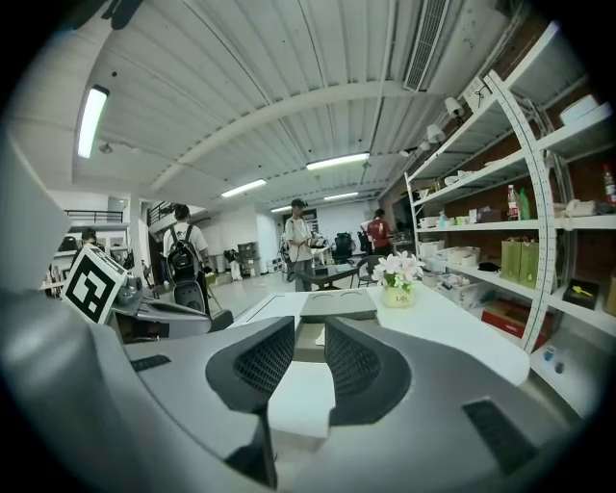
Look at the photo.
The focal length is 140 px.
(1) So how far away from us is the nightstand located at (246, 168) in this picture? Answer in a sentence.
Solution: This image doesn't seem to have a nightstand in it.
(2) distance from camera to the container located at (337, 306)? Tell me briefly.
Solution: Estimated at 0.46 m.
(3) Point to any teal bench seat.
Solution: I'd need a view that shows the teal bench seat, and this one doesn't.
